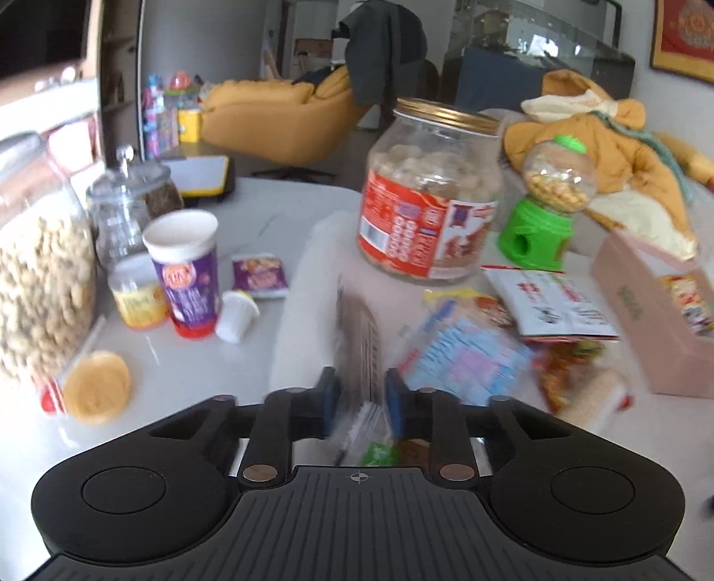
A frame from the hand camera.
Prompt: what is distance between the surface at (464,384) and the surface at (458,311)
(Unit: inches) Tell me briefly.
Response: About 2.1 in apart.

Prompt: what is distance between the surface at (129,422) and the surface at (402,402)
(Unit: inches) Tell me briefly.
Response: About 11.3 in apart.

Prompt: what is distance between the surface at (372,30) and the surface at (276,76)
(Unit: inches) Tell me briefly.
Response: About 92.3 in apart.

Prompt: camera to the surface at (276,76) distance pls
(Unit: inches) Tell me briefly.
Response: Estimated at 107.1 in.

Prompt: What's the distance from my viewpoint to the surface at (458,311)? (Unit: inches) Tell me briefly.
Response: I'd estimate 8.2 in.

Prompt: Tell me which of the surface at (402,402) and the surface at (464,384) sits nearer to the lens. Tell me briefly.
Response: The surface at (402,402) is closer.

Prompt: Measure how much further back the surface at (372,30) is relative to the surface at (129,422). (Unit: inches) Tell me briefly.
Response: 26.4 in behind.

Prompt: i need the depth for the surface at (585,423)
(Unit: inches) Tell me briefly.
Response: The depth is 5.9 in.

